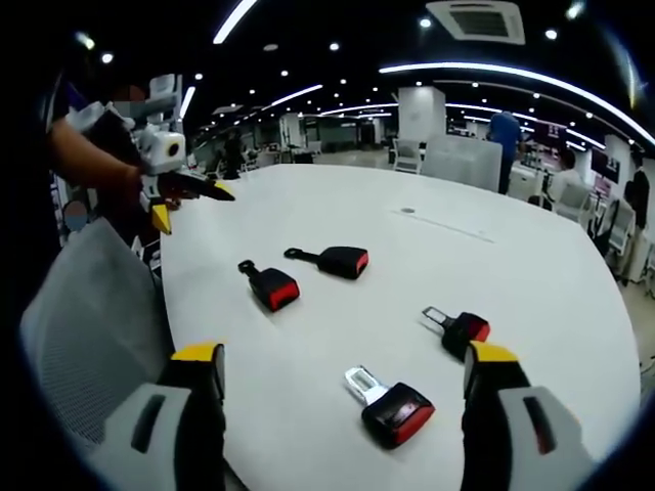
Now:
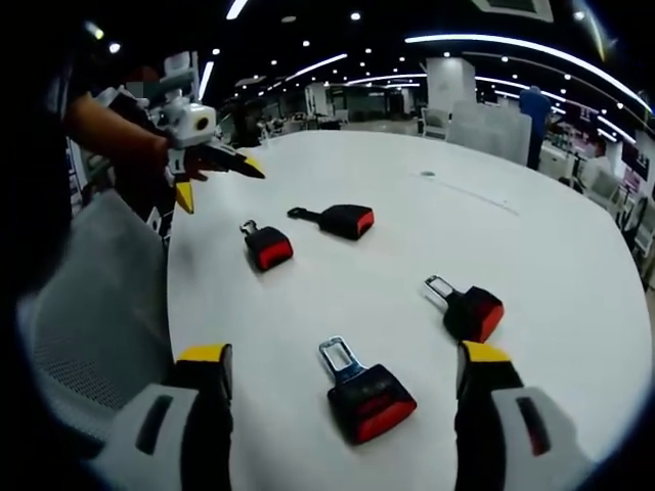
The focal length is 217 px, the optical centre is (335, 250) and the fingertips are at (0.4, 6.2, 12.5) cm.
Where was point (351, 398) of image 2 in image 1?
[382, 411]
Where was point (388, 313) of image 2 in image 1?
[395, 341]
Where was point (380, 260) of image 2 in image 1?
[379, 296]
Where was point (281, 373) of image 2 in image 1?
[311, 403]
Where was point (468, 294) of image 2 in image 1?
[459, 318]
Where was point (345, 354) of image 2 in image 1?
[369, 378]
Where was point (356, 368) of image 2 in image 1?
[381, 388]
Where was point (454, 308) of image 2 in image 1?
[449, 331]
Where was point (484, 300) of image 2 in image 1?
[473, 322]
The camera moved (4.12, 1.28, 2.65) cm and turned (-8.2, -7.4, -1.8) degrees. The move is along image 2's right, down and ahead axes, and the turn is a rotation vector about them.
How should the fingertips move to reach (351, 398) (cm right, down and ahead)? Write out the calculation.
In image 1: (382, 411)
Lens distortion: too large to triangulate
Estimated depth ≈ 11.0 cm
Right of the camera ≈ 1.0 cm
Down from the camera ≈ 9.0 cm
From the fingertips = (right, down, depth) - fingertips = (1.0, 9.0, 11.0) - (0.4, 6.2, 12.5) = (0.6, 2.8, -1.5) cm
If I closed now, would that point be between the fingertips? no
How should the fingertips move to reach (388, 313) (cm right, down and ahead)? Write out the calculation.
In image 1: (395, 341)
Lens distortion: too large to triangulate
Estimated depth ≈ 19.5 cm
Right of the camera ≈ 5.0 cm
Down from the camera ≈ 5.9 cm
From the fingertips = (right, down, depth) - fingertips = (5.0, 5.9, 19.5) - (0.4, 6.2, 12.5) = (4.6, -0.3, 7.0) cm
If I closed now, would that point be between the fingertips? no
